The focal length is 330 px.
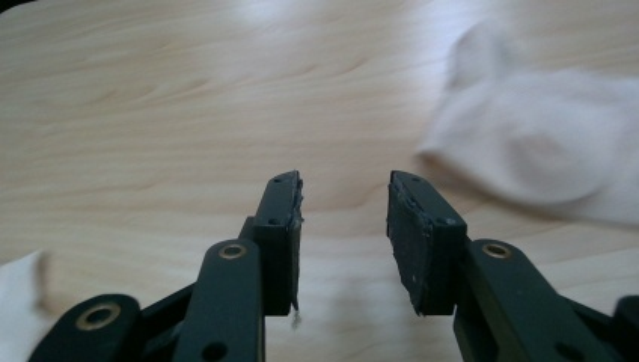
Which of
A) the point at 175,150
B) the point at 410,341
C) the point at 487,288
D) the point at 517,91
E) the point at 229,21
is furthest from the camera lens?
the point at 229,21

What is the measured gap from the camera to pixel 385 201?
0.148 metres

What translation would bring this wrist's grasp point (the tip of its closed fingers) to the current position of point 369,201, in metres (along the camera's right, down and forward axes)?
(0.015, 0.003, 0.038)

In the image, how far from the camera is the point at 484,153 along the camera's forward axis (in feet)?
0.433

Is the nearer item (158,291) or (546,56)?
(158,291)

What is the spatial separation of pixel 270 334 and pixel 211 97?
0.167 meters

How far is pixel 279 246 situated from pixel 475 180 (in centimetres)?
9.7

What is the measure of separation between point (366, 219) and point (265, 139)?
8.1 cm

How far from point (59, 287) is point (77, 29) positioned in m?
0.352

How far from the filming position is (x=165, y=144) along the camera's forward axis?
21.4 centimetres

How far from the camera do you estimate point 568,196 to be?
0.403 ft

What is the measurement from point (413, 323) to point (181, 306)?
8.4 cm

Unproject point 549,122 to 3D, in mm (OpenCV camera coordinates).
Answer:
(91, -23, 129)

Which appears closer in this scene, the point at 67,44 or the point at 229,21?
the point at 229,21

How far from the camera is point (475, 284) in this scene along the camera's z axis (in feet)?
0.212

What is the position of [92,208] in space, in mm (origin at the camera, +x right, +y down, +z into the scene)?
(-136, 17, 196)

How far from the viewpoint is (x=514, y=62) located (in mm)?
171

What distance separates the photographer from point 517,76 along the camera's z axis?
14.7 cm

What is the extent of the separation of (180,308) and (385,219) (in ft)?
0.317

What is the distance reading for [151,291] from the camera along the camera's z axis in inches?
5.99

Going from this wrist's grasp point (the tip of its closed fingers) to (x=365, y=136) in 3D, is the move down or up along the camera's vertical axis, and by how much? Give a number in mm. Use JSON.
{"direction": "up", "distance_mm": 30}

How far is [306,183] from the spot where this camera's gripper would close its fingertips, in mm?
55

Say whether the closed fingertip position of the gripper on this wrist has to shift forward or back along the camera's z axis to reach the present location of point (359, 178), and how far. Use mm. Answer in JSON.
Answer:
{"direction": "forward", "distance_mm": 46}

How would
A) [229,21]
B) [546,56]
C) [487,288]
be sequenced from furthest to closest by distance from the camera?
[229,21]
[546,56]
[487,288]

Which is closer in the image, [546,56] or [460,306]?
[460,306]

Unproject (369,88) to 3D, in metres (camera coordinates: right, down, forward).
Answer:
(0.030, -0.055, 0.194)

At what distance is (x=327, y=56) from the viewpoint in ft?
0.735
